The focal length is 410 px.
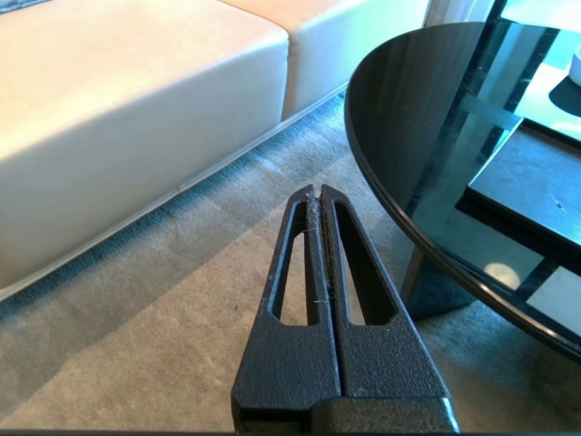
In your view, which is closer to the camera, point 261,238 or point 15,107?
point 15,107

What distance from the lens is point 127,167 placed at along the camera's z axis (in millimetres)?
798

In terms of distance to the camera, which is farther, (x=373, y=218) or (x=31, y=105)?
(x=373, y=218)

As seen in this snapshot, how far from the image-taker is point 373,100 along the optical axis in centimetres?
72.5

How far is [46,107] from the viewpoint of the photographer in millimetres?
661

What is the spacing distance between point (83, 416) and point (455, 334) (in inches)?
30.47

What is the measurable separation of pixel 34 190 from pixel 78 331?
346 mm

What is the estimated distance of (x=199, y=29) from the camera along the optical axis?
91.9cm

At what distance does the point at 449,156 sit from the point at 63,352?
2.684ft

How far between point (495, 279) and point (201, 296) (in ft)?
2.120

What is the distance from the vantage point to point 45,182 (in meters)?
0.670

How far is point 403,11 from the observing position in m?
1.468

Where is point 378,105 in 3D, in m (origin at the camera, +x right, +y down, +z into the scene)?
(0.153, -0.194, 0.717)

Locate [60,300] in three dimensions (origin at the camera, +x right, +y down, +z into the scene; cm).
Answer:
(-51.5, 18.5, 90.3)

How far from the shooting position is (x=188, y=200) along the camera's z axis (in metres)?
1.151

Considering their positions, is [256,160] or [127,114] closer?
[127,114]

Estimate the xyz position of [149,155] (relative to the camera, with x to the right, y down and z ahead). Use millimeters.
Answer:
(-287, -126, 833)

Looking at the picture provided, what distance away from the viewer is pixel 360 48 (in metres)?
1.334

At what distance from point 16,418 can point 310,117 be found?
1180 millimetres

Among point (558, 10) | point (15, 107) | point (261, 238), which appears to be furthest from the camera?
point (558, 10)

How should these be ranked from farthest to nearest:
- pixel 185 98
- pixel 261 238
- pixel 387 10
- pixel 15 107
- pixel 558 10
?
pixel 558 10 → pixel 387 10 → pixel 261 238 → pixel 185 98 → pixel 15 107

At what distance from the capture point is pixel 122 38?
846 millimetres
